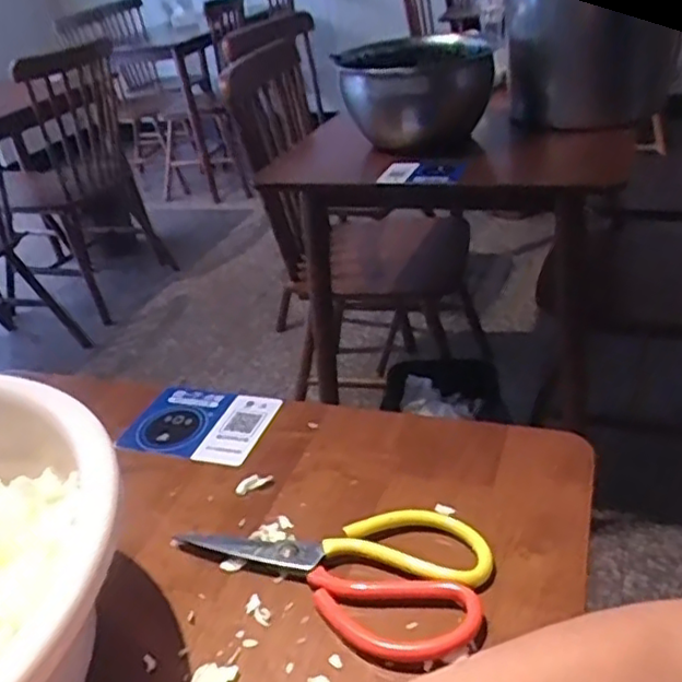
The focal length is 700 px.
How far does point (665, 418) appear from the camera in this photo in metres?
1.42

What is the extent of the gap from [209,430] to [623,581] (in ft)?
3.40

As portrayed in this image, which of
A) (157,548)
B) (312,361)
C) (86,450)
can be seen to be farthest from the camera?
(312,361)

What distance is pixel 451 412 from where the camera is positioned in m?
1.50

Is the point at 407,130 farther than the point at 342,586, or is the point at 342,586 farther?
the point at 407,130

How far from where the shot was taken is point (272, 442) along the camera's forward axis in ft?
1.91

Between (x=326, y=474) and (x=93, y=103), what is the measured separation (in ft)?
7.86

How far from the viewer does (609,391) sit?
4.909 ft

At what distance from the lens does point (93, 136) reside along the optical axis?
8.633ft

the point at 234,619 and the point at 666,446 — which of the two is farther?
the point at 666,446

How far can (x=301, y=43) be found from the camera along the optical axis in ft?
7.75

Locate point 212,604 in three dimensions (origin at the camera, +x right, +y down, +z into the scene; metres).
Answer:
(-0.083, 0.170, 0.448)

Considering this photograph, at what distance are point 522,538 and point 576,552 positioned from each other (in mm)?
34

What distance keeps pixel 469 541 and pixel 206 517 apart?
0.643 feet

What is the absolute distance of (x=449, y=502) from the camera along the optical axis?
0.49 metres

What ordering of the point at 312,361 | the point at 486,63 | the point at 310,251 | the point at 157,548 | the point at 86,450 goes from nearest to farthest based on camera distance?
the point at 86,450 < the point at 157,548 < the point at 486,63 < the point at 310,251 < the point at 312,361

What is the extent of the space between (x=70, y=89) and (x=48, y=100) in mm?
84

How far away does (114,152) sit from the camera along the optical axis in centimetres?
273.9

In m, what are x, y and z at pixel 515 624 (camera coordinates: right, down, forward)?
(0.100, 0.163, 0.400)

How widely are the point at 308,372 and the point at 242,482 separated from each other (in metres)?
1.12

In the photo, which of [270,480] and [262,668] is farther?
[270,480]

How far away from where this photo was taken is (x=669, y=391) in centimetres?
141.9

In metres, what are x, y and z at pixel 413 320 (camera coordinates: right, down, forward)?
(0.236, -0.066, 2.260)
